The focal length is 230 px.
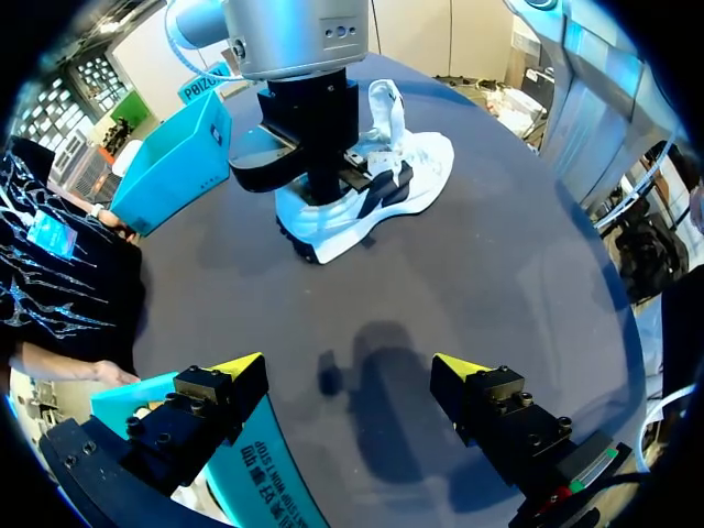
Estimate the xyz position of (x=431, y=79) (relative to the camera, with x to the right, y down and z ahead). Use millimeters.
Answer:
(252, -585, 505)

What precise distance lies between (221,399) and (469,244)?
1.054ft

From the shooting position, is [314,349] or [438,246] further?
[438,246]

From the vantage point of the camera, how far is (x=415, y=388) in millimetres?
236

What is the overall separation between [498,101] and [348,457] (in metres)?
2.626

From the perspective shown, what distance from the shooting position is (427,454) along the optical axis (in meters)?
0.199

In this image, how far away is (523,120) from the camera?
1318 mm

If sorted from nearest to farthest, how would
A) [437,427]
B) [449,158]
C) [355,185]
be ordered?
[355,185] → [437,427] → [449,158]

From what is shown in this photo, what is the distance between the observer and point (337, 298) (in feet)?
0.963

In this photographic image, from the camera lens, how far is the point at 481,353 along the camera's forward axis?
23.6cm

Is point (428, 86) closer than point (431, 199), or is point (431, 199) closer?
point (431, 199)

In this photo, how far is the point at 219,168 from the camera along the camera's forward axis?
0.409 meters

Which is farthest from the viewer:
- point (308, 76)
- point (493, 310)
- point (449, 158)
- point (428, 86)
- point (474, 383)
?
point (428, 86)

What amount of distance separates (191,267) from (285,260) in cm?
19.8

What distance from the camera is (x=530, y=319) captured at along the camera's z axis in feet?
0.778

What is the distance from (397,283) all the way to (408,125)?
348mm

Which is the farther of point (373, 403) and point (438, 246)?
point (438, 246)

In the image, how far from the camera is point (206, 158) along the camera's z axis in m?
0.369

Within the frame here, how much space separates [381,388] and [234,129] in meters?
0.734

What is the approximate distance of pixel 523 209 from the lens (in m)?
0.299

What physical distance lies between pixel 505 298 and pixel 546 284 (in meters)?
0.083

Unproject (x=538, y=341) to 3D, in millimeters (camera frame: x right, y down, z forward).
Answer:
(251, 96, 223)

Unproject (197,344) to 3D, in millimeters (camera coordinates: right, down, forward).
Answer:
(-240, 119, 296)
